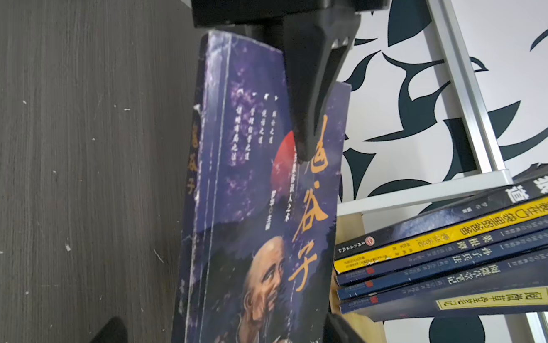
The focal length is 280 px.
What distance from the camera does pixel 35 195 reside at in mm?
231

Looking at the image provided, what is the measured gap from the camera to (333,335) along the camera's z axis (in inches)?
3.65

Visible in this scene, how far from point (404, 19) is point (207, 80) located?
62.3 cm

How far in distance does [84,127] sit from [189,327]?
10.76 inches

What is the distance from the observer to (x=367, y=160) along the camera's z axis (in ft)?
2.007

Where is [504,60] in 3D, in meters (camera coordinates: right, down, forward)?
(0.374, -0.172, 0.526)

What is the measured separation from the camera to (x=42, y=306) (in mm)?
220

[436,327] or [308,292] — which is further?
[436,327]

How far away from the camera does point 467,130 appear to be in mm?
525

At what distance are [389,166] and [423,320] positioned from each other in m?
0.267

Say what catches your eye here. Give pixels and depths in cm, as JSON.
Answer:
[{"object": "cover", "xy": [258, 240], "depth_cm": 14.4}]

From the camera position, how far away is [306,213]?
186 millimetres

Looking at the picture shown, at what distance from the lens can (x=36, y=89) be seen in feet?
0.814

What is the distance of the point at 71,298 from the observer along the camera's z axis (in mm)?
243

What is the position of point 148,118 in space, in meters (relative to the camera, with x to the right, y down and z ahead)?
(-0.180, -0.070, 0.371)

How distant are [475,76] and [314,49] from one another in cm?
51.7

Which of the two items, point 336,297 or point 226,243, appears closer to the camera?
point 226,243
